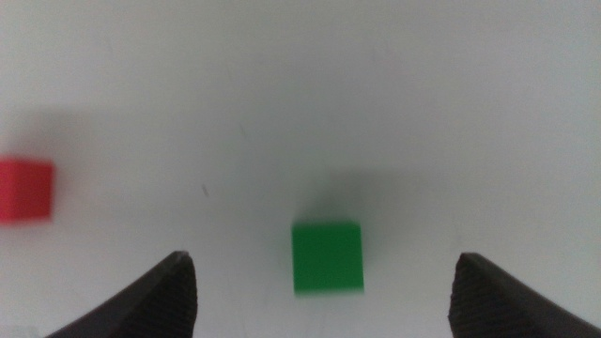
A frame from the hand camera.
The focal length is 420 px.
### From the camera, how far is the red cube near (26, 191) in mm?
307 mm

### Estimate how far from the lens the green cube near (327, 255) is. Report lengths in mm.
296 mm

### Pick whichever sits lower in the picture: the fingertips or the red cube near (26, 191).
the fingertips

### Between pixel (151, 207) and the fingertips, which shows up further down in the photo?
the fingertips

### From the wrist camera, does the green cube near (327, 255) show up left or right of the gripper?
right

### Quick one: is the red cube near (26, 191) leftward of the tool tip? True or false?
true

